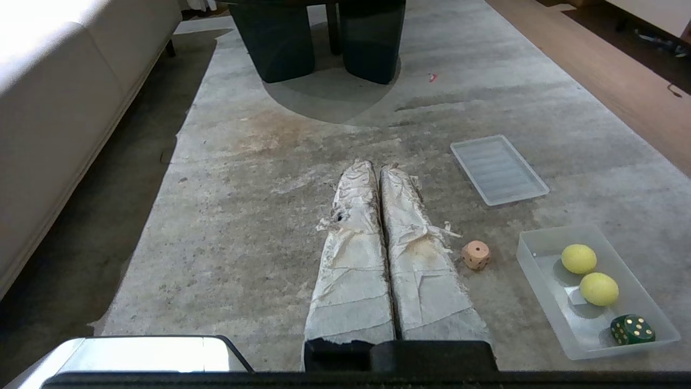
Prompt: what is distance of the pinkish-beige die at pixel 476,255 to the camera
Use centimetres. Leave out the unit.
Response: 79.0

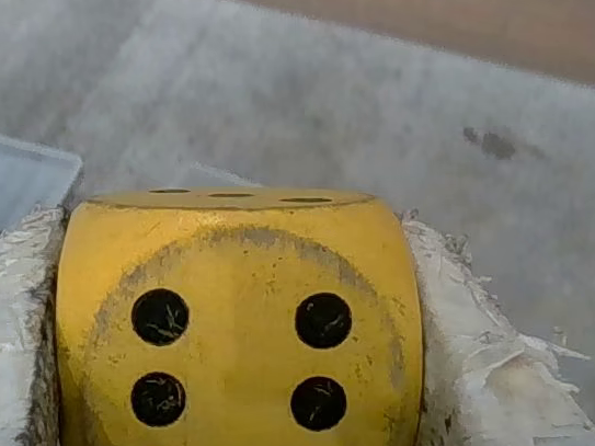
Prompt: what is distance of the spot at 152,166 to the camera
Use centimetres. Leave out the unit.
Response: 94.2

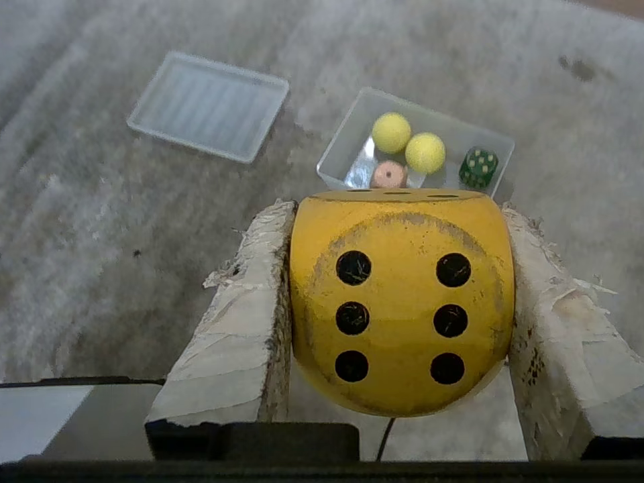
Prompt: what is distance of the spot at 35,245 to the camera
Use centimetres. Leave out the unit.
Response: 80.6

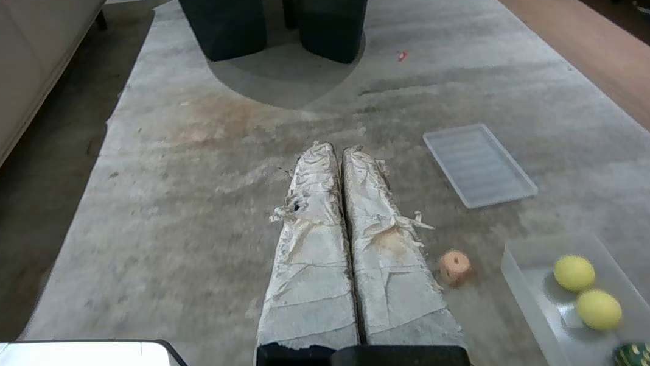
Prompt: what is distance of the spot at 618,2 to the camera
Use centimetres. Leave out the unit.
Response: 165.3

